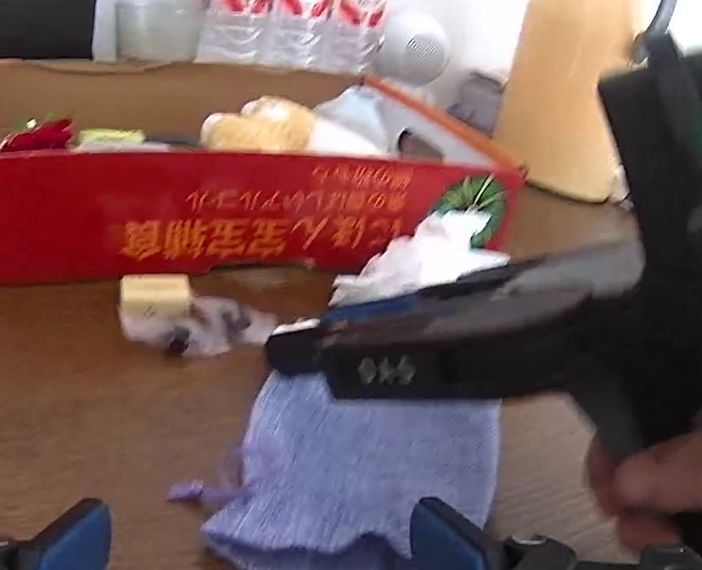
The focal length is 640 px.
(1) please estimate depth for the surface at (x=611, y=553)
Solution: 0.218 m.
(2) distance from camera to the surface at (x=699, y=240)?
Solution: 0.115 m.
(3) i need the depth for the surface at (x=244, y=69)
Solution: 0.500 m.
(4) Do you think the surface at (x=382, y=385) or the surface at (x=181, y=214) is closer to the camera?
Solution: The surface at (x=382, y=385).
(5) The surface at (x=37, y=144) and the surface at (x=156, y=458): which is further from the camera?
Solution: The surface at (x=37, y=144).
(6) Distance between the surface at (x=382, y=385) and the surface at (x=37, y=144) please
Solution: 0.299 m.
